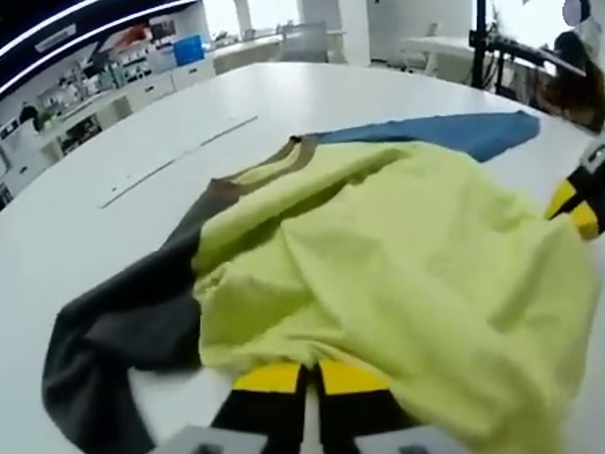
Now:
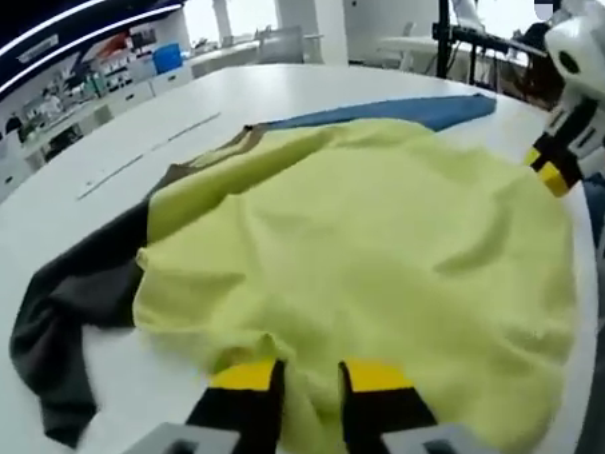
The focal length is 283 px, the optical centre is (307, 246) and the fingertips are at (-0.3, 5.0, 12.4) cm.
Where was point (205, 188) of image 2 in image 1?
[261, 213]
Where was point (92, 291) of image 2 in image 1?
[140, 333]
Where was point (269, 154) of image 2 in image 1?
[327, 175]
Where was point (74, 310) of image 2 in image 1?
[116, 353]
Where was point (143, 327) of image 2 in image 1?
[211, 365]
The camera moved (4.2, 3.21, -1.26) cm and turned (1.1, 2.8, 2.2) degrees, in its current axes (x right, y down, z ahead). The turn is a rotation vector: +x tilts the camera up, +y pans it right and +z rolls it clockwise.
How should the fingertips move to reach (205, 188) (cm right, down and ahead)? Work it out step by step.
In image 1: (261, 213)
Lens distortion: too large to triangulate
Estimated depth ≈ 23.4 cm
Right of the camera ≈ -9.1 cm
Down from the camera ≈ -5.0 cm
From the fingertips = (right, down, depth) − fingertips = (-9.1, -5.0, 23.4) − (-0.3, 5.0, 12.4) = (-8.8, -10.0, 11.0) cm
Between the fingers? no
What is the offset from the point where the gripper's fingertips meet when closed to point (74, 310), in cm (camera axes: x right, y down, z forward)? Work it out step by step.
In image 1: (116, 353)
Lens distortion: too large to triangulate
Estimated depth ≈ 15.2 cm
Right of the camera ≈ -17.4 cm
Down from the camera ≈ 4.8 cm
From the fingertips = (right, down, depth) − fingertips = (-17.4, 4.8, 15.2) − (-0.3, 5.0, 12.4) = (-17.1, -0.2, 2.8) cm
Between the fingers? no
